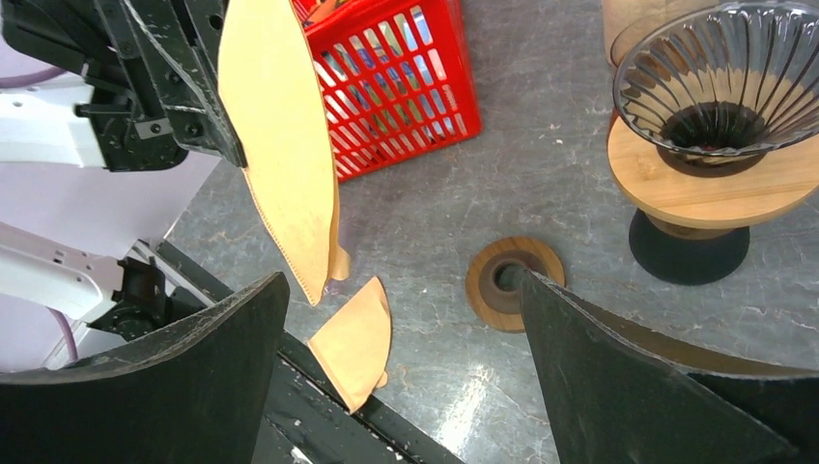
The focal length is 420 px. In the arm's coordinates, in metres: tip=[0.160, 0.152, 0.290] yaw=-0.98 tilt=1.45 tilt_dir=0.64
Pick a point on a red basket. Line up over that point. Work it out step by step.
Red basket: at (387, 43)
Spot straight below the gripper: (543, 403)
Error right in the image ≈ -0.057 m
Error up in the image ≈ 0.296 m
Image right, in the arm's axes = (cos(yaw), sin(yaw)) = (cos(-0.98), sin(-0.98)) = (0.557, -0.830)
Image up, in the arm's axes = (-sin(yaw), cos(yaw)) = (0.830, 0.557)
Move = error right × image right + error up × image up = -0.057 × (0.557, -0.830) + 0.296 × (0.830, 0.557) = (0.214, 0.212) m
Target = tip + move = (0.160, 0.152) + (0.214, 0.212) = (0.374, 0.364) m
Length of the move = √(0.214² + 0.212²) = 0.301 m
Already lined up (within 0.02 m)? 0.301 ≥ 0.02, so no
